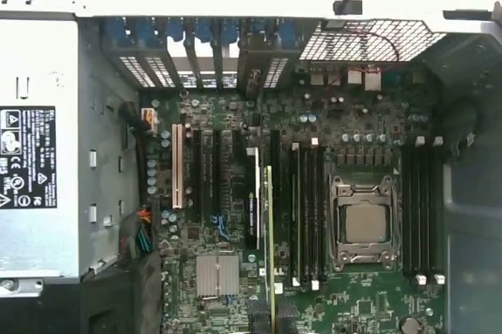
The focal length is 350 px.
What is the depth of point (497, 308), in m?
0.307
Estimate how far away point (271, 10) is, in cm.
21.9
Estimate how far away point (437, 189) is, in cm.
38.0
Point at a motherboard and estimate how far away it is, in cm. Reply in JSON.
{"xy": [339, 251], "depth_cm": 36.8}
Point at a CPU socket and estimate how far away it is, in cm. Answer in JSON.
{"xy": [364, 228], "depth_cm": 36.8}
